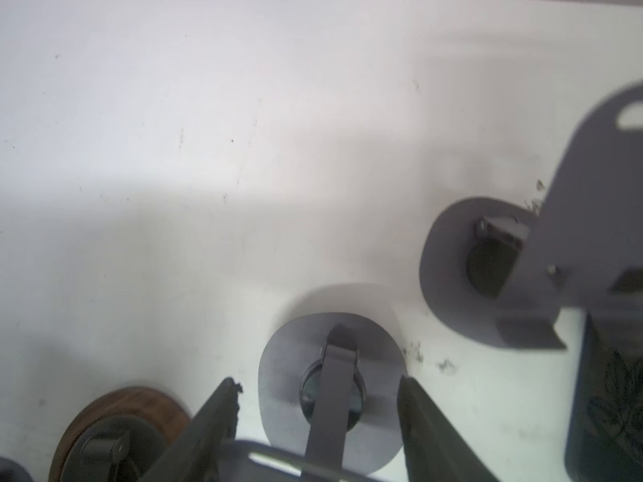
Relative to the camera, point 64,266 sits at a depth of 191 millimetres.
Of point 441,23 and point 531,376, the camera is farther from point 441,23.
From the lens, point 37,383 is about 179 millimetres away.
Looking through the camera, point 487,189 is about 174 millimetres away.
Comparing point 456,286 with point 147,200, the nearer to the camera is point 456,286.
